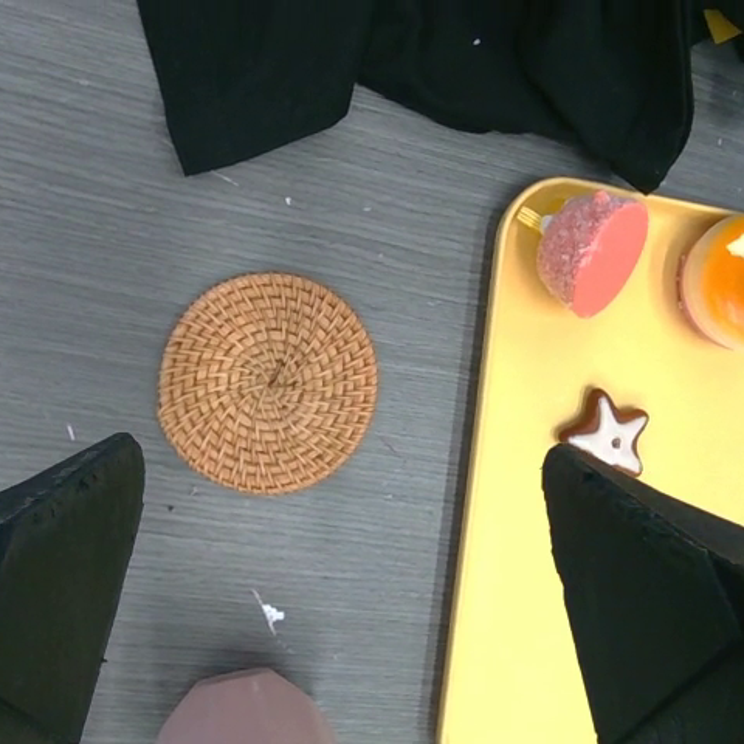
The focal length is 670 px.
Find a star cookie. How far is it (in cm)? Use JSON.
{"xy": [608, 427], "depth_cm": 32.8}
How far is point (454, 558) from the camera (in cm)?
32.6
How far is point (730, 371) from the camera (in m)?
0.355
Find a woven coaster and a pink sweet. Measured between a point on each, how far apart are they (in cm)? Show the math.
Woven coaster: pixel (270, 365), depth ≈ 29.6 cm
Pink sweet: pixel (594, 236), depth ≈ 27.8 cm
Offset in the image plane ≈ 14.7 cm
Depth offset = 29.6 − 27.8 = 1.8 cm
Straight-line distance = √(offset in the image plane² + depth offset²) = √(14.7² + 1.8²) = 14.8 cm
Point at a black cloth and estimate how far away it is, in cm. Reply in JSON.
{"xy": [566, 70], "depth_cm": 29.1}
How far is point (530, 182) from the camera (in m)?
0.327
